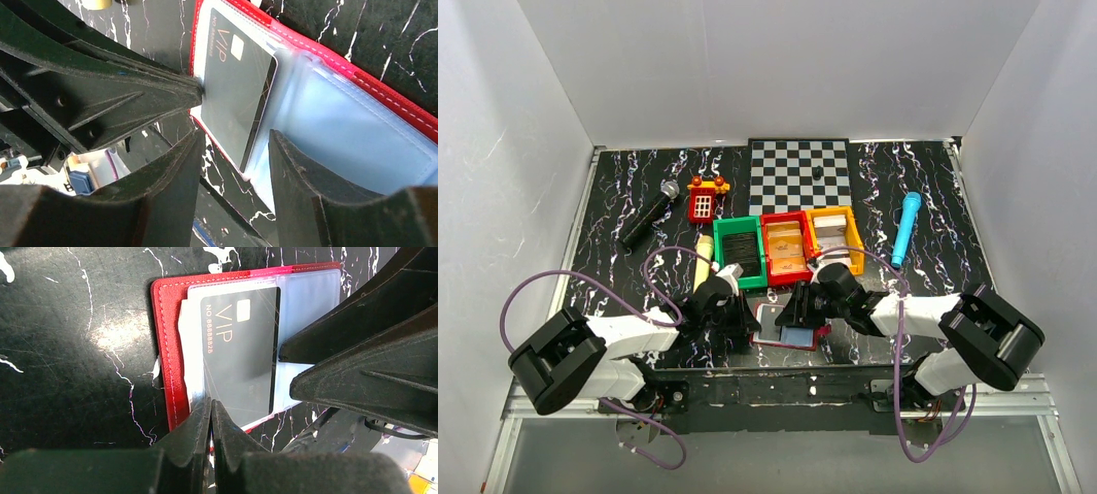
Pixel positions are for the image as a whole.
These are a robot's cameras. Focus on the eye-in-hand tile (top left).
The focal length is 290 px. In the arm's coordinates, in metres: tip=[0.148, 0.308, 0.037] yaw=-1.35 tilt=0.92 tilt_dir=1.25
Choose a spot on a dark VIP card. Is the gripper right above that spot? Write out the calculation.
Dark VIP card: pixel (237, 91)
Where the gripper would land: (254, 128)
Gap right in the image ≈ -0.015 m
Gap up in the image ≈ 0.017 m
Image right, in the arm's axes = (cos(yaw), sin(yaw)) = (cos(-1.35), sin(-1.35)) = (0.219, -0.976)
Image up, in the arm's axes = (-sin(yaw), cos(yaw)) = (0.976, 0.219)
Move = gap right × image right + gap up × image up = -0.015 × (0.219, -0.976) + 0.017 × (0.976, 0.219) = (0.013, 0.018) m
Target = tip + move = (0.148, 0.308) + (0.013, 0.018) = (0.161, 0.326) m
Length of the move = √(0.013² + 0.018²) = 0.022 m
Lined up (within 0.02 m)? 0.022 ≥ 0.02, so no
